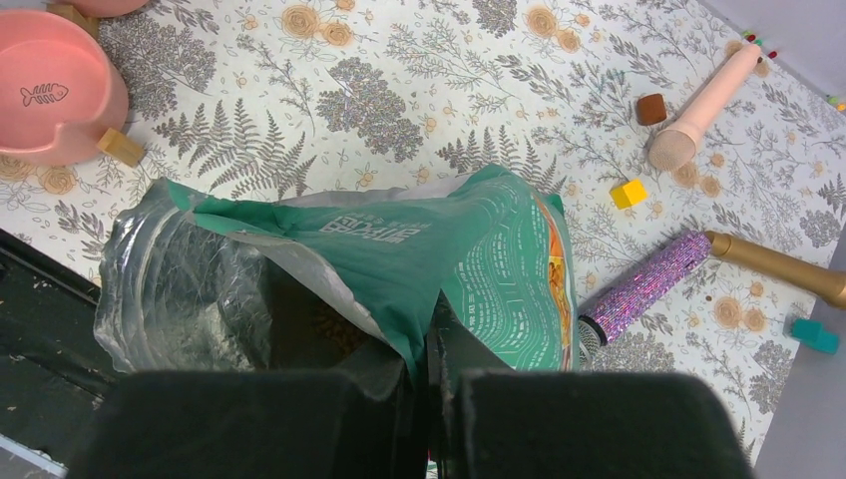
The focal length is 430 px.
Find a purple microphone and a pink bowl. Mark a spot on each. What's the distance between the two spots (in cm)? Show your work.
Purple microphone: pixel (624, 303), depth: about 46.4 cm
Pink bowl: pixel (63, 87), depth: about 38.7 cm
Offset in the image plane: about 58.1 cm
Depth offset = 46.4 - 38.7 = 7.7 cm
Total distance = sqrt(offset in the image plane^2 + depth offset^2) = sqrt(58.1^2 + 7.7^2) = 58.6 cm
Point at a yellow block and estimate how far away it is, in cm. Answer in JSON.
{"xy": [630, 194], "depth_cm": 49.8}
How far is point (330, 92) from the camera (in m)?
0.465
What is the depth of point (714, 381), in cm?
51.6
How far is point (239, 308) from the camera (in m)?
0.149
